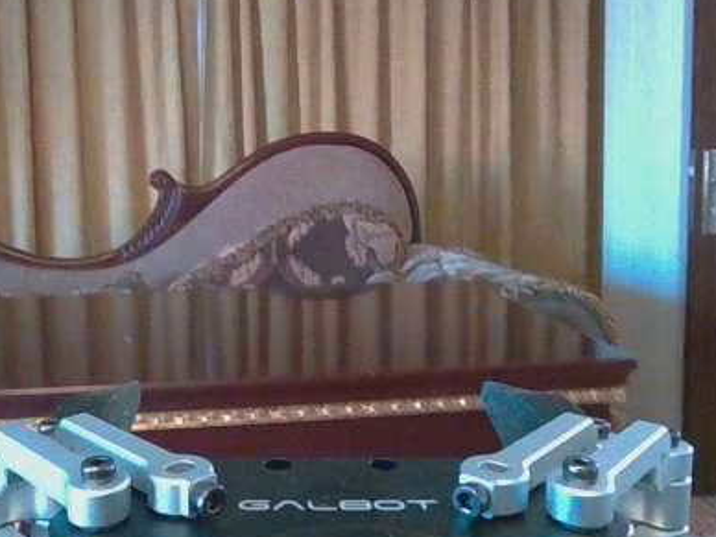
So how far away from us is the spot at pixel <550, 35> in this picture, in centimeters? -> 297.0 cm
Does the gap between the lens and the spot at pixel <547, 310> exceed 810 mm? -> Yes
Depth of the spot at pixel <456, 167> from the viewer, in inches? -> 116.5 in
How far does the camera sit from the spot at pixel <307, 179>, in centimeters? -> 220.9 cm
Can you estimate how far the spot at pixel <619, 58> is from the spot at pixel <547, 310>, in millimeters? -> 1333 mm
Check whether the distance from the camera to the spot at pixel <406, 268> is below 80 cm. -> No
